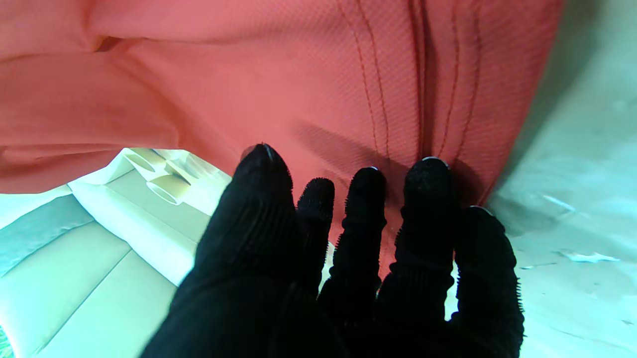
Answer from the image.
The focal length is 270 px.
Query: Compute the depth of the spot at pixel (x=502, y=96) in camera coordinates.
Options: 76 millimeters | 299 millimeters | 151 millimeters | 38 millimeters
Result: 76 millimeters
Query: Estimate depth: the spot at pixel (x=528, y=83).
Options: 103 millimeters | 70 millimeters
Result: 70 millimeters
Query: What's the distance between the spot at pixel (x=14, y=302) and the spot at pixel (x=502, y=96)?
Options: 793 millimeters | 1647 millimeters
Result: 793 millimeters
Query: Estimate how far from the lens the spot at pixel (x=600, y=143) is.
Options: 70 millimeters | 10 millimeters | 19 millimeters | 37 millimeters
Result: 70 millimeters
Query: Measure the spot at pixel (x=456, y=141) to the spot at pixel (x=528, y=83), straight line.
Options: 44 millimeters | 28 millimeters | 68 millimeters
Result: 28 millimeters
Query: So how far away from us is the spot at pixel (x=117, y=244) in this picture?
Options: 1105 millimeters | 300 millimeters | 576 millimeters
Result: 576 millimeters
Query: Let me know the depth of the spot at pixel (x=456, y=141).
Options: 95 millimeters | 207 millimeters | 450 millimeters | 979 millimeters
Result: 95 millimeters
